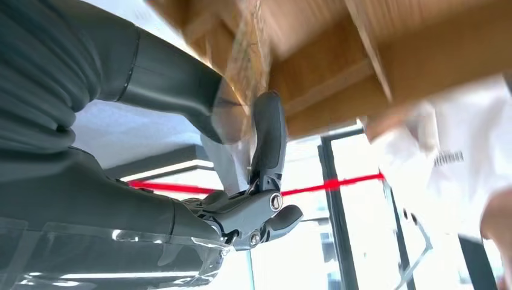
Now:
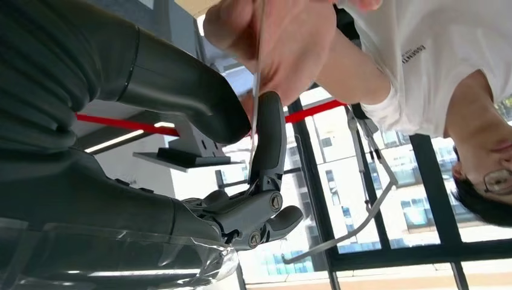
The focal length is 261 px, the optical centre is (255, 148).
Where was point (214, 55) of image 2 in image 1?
hidden
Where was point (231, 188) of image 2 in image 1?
hidden
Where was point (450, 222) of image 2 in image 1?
out of view
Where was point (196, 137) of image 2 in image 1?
hidden
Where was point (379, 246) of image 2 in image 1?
out of view
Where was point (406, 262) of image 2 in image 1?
out of view
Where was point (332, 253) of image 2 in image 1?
out of view
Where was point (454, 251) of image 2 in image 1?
out of view
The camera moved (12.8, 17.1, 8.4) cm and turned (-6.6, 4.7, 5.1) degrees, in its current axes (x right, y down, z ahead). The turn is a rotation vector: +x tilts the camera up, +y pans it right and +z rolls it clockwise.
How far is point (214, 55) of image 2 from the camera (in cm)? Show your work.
Match in image 1: hidden, so can't triangulate
Depth by eye ≈ 222.3 cm
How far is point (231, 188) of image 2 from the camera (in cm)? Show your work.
Match in image 1: hidden, so can't triangulate
Depth by eye ≈ 375.0 cm
